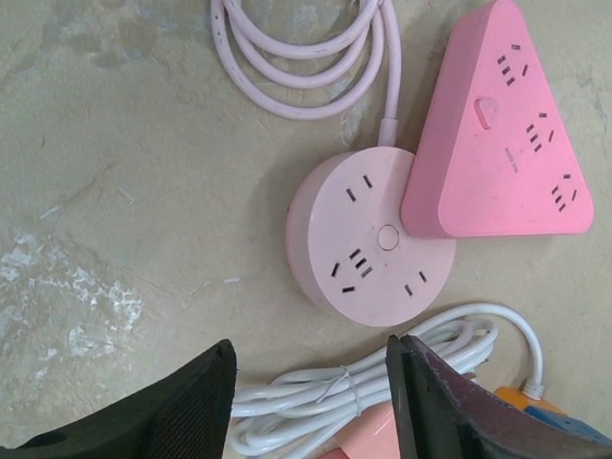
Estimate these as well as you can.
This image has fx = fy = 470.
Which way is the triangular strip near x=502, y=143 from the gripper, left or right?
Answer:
Right.
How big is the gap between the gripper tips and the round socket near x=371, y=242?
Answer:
11.7 centimetres.
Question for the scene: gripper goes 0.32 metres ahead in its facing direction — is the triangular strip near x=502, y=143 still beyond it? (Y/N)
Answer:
N.
